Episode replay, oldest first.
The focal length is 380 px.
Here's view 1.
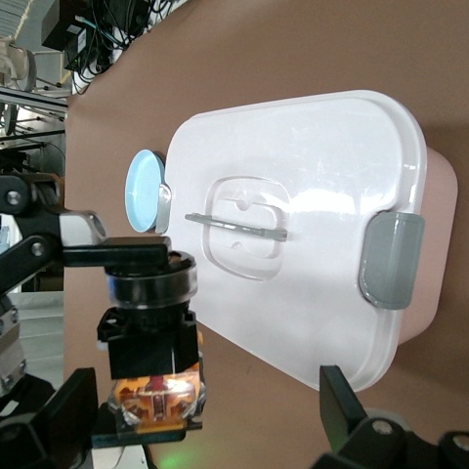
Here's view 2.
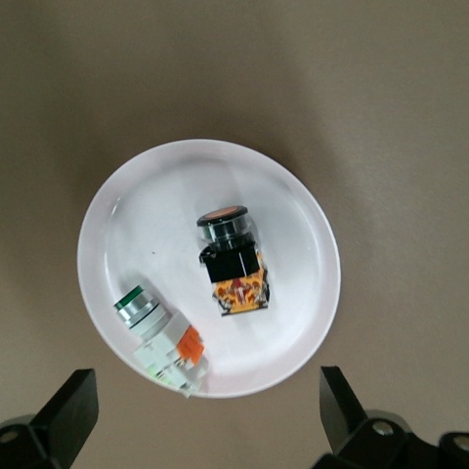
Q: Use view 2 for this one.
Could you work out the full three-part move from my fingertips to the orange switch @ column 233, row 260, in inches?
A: right: 0.5 inches; up: 1.4 inches; forward: 3.3 inches
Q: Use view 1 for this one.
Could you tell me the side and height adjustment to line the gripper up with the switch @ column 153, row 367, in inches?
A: left: 0.7 inches; up: 0.6 inches
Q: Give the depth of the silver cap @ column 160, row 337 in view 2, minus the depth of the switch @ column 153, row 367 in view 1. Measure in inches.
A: 4.9 inches
